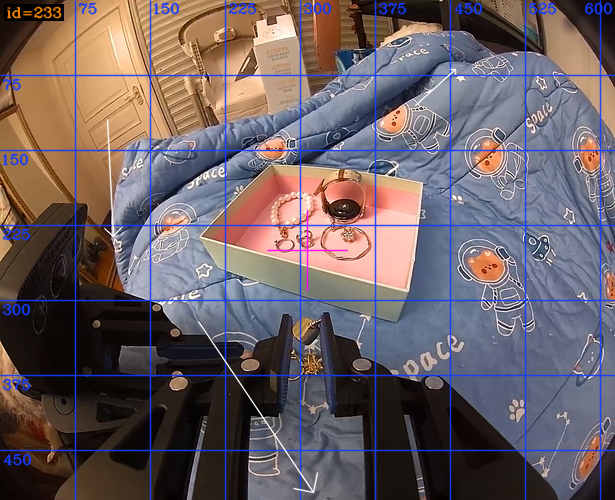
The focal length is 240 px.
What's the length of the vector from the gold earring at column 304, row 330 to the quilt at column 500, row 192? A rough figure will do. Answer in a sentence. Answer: The Euclidean distance from the gold earring at column 304, row 330 to the quilt at column 500, row 192 measures 31 cm.
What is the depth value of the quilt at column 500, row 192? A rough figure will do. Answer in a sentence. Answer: The photo places the quilt at column 500, row 192 at a depth of 23 cm.
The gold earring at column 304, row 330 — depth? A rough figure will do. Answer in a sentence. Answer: The range from the camera to the gold earring at column 304, row 330 is 12 cm.
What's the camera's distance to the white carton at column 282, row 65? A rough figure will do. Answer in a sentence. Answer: The z-distance from the camera to the white carton at column 282, row 65 is 44 cm.
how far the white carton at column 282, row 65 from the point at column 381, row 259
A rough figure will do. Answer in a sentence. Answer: The vector from the white carton at column 282, row 65 to the point at column 381, row 259 has a length of 54 cm.
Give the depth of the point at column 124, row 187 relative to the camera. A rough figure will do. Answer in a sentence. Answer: The point at column 124, row 187 sits 32 cm from the camera.
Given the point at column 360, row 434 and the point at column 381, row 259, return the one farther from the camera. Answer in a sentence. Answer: When the point at column 360, row 434 and the point at column 381, row 259 are compared by camera distance, the farther is the point at column 381, row 259.
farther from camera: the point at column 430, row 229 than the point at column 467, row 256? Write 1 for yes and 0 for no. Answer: 1
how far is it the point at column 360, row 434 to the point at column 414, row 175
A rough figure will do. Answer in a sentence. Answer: The point at column 360, row 434 and the point at column 414, row 175 sit about 32 cm from each other.
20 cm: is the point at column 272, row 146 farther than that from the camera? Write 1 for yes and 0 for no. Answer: 1
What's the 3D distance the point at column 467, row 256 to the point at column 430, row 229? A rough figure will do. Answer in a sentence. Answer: A straight line from the point at column 467, row 256 to the point at column 430, row 229 would be 5 cm long.
